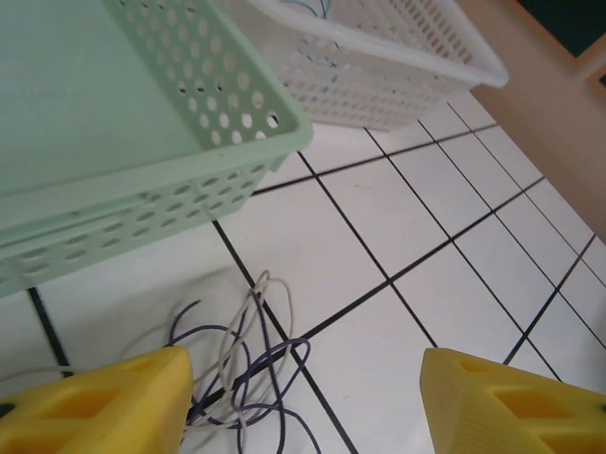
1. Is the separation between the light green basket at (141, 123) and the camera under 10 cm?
No
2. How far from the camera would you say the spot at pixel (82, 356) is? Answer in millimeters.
Around 164 mm.
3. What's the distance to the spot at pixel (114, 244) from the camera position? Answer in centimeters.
Approximately 17.7 cm.
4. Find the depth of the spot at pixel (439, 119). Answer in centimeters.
The depth is 46.4 cm.
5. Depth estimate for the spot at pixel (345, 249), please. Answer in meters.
Maybe 0.272 m.
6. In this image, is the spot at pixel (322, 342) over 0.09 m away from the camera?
Yes
